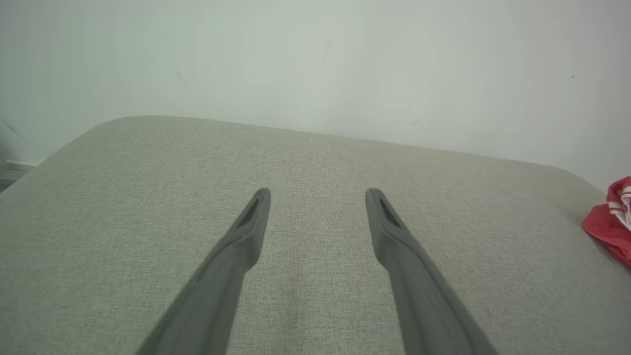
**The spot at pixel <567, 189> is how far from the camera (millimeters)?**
About 452 millimeters.

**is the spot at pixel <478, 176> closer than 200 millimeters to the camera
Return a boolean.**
False

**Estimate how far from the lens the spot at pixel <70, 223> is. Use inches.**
About 8.4 inches.

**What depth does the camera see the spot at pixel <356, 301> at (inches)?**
About 7.6 inches.

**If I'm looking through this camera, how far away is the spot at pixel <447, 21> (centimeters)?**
About 50.2 centimeters.

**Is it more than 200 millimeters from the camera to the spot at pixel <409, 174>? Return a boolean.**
True

